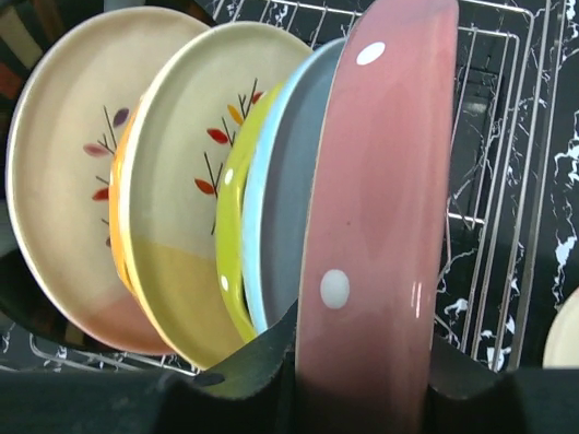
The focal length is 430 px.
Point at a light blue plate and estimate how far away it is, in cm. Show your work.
Position in the image: (282, 167)
Endpoints: (255, 329), (304, 62)
Span in the image = √((304 - 255)² + (329 - 62)²) = 271 px
Real span ≈ 11.7 cm
Depth = focal length × real span / span in the image = 430 × 11.7 / 271 = 18.6 cm
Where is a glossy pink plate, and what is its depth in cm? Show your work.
Position in the image: (375, 231)
Endpoints: (307, 229), (440, 243)
Span in the image = √((440 - 307)² + (243 - 229)²) = 134 px
Real span ≈ 2.6 cm
Depth = focal length × real span / span in the image = 430 × 2.6 / 134 = 8.3 cm
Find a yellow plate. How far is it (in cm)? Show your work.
Position in the image: (195, 105)
Endpoints: (163, 337), (236, 22)
Span in the image = √((236 - 163)² + (337 - 22)²) = 323 px
Real span ≈ 16.0 cm
Depth = focal length × real span / span in the image = 430 × 16.0 / 323 = 21.3 cm
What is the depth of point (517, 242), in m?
0.36
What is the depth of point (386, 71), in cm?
9.0
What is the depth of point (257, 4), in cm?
46.5
